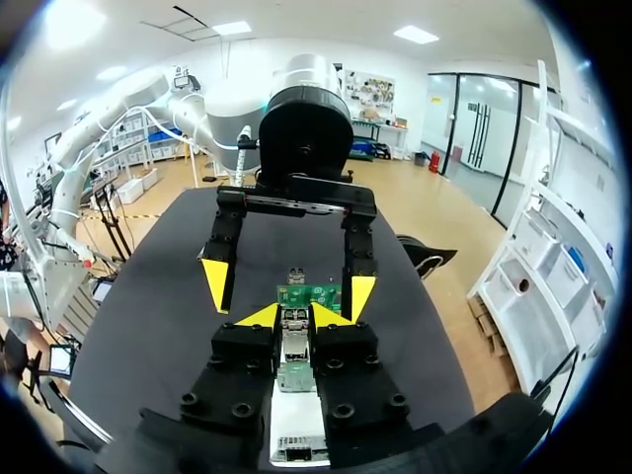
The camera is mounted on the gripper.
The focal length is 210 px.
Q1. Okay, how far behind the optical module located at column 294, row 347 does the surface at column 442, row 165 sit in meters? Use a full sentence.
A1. Subtracting the depth of the optical module located at column 294, row 347 from that of the surface at column 442, row 165 gives 3.38 m.

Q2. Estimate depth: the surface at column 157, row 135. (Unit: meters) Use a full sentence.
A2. The surface at column 157, row 135 sits 3.41 m from the camera.

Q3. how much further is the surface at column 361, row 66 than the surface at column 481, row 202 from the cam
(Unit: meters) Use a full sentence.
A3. Seen from the camera, the surface at column 361, row 66 lies further off than the surface at column 481, row 202 by about 0.40 m.

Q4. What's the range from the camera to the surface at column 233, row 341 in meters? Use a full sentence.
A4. From where the picture was taken, the surface at column 233, row 341 is about 0.07 m away.

